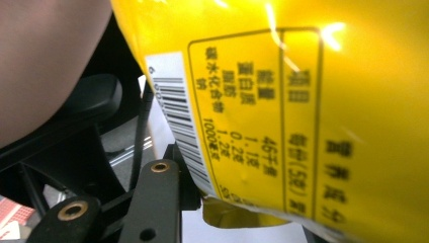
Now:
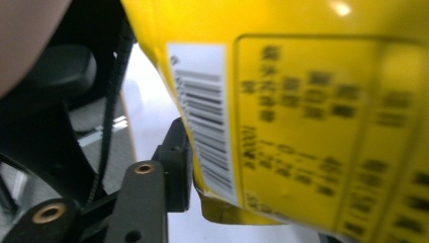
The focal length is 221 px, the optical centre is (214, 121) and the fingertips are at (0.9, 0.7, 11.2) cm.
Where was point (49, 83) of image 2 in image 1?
[82, 108]
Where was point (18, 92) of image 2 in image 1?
[58, 118]
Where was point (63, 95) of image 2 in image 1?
[94, 119]
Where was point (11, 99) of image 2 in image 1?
[53, 125]
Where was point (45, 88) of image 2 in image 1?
[79, 113]
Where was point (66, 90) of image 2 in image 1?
[97, 114]
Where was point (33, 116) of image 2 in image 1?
[71, 140]
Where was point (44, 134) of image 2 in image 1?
[79, 155]
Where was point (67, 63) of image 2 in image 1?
[97, 90]
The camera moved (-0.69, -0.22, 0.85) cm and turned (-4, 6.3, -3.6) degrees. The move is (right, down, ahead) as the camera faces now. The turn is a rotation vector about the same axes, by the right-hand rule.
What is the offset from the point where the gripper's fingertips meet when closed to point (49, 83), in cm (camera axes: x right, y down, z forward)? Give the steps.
In image 1: (82, 108)
Lens distortion: small
Corrected for the turn = (82, 108) rotated by (4, -6.3, 3.6) degrees = (47, 81)
Parallax in x = 47 - 49 = -2 px, too small to triangulate
Depth by eye ≈ 20.7 cm
Right of the camera ≈ -15.7 cm
Down from the camera ≈ -3.6 cm
Offset = (right, down, depth) - fingertips = (-15.7, -3.6, 20.7) - (0.9, 0.7, 11.2) = (-16.6, -4.3, 9.5) cm
Between the fingers? no
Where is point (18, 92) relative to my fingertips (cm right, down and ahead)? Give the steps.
In image 1: (58, 118)
Lens distortion: small
Corrected for the turn = (58, 118) rotated by (4, -6.3, 3.6) degrees = (18, 90)
Parallax in y = 90 - 92 = -2 px, too small to triangulate
Depth by eye ≈ 19.9 cm
Right of the camera ≈ -17.8 cm
Down from the camera ≈ -2.6 cm
Offset = (right, down, depth) - fingertips = (-17.8, -2.6, 19.9) - (0.9, 0.7, 11.2) = (-18.7, -3.3, 8.7) cm
Between the fingers? no
